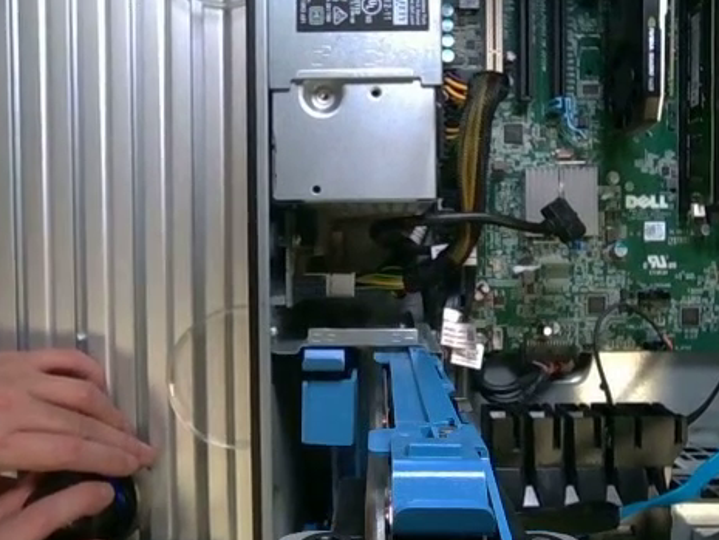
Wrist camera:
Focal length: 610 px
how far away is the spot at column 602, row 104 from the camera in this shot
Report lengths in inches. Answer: 14.7
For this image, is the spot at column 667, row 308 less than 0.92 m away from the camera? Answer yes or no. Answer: Yes
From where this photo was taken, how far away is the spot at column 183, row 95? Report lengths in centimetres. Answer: 41.1
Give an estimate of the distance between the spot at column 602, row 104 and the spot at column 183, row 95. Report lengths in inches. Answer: 10.8
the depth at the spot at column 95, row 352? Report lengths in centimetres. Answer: 41.9
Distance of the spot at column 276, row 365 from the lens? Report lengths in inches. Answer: 10.0
